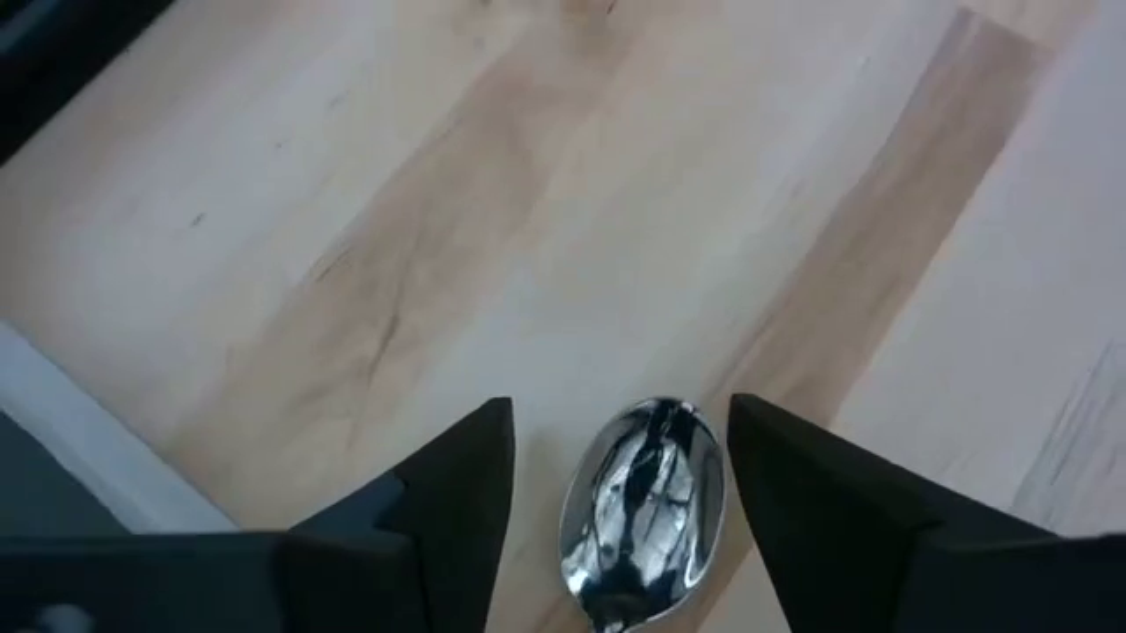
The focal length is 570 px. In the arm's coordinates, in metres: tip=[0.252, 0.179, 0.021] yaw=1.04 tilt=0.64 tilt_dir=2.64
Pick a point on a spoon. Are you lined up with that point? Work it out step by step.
Spoon: pixel (643, 510)
Spot straight below the gripper: (616, 431)
Gap right in the image ≈ 0.004 m
Gap up in the image ≈ -0.017 m
Image right, in the arm's axes = (cos(yaw), sin(yaw)) = (cos(1.04), sin(1.04)) = (0.506, 0.862)
Image up, in the arm's axes = (-sin(yaw), cos(yaw)) = (-0.862, 0.506)
Move = gap right * image right + gap up * image up = 0.004 * (0.506, 0.862) + (-0.017) * (-0.862, 0.506) = (0.017, -0.005) m
New position = tip + move = (0.252, 0.179) + (0.017, -0.005) = (0.269, 0.174) m
Distance to move = sqrt(0.017^2 + (-0.005)^2) = 0.018 m
Lined up (within 0.02 m)? 0.018 < 0.02, so yes
